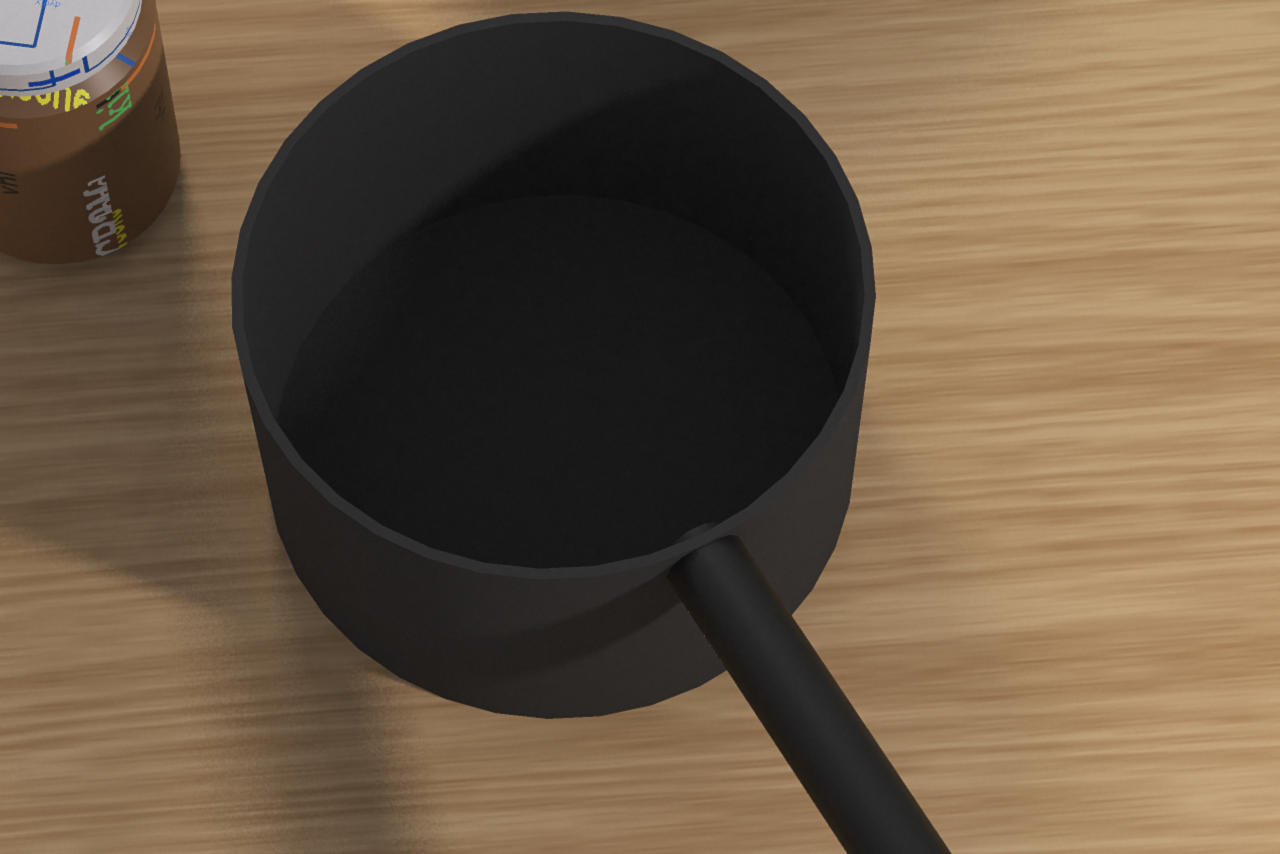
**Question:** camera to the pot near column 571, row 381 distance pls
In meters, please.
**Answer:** 1.43

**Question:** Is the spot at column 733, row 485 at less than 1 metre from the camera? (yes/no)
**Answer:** no

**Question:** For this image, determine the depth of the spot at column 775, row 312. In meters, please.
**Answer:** 1.44

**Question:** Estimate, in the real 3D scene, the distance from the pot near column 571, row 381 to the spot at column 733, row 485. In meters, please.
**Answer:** 0.06

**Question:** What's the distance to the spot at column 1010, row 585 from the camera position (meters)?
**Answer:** 1.41

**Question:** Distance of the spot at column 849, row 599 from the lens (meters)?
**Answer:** 1.41

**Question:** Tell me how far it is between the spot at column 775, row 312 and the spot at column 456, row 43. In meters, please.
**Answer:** 0.13

